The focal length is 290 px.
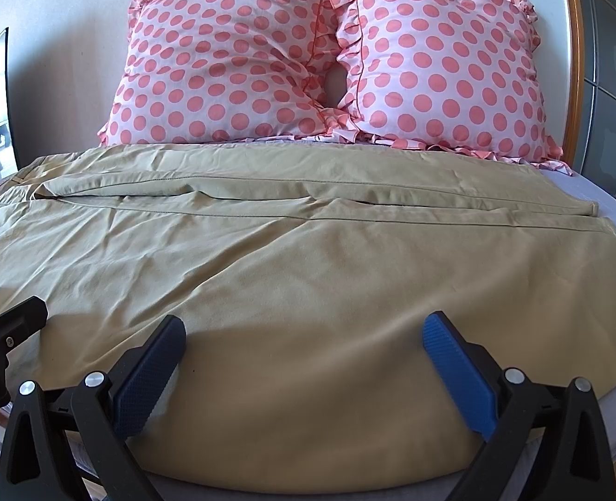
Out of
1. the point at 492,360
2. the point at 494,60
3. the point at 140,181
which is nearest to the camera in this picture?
the point at 492,360

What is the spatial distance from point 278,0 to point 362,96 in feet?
0.83

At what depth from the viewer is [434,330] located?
103mm

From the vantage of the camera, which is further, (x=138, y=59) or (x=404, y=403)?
(x=138, y=59)

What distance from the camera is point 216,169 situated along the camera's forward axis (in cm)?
28.7

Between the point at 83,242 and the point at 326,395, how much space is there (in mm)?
206

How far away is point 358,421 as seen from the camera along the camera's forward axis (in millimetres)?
87

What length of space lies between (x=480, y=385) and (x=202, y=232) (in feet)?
0.58

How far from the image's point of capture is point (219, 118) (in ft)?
1.30

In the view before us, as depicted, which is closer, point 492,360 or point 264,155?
point 492,360

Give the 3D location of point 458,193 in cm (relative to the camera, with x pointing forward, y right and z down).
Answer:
(22.4, 13.3, -4.8)

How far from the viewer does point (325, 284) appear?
0.14m

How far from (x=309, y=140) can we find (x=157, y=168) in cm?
22.6

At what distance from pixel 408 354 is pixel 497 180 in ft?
0.85

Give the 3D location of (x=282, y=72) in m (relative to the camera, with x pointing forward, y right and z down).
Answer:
(0.442, -0.046, -0.319)

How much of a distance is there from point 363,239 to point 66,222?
26.8 cm

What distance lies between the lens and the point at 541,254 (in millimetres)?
152

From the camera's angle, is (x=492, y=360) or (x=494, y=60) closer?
(x=492, y=360)

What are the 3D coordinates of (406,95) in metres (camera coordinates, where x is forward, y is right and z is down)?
(0.360, 0.147, -0.227)

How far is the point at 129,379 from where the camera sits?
0.216ft

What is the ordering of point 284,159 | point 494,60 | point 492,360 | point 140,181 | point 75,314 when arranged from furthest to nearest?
point 494,60 > point 284,159 > point 140,181 > point 75,314 > point 492,360

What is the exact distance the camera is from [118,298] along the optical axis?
0.417 feet

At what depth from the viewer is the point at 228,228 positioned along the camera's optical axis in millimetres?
187
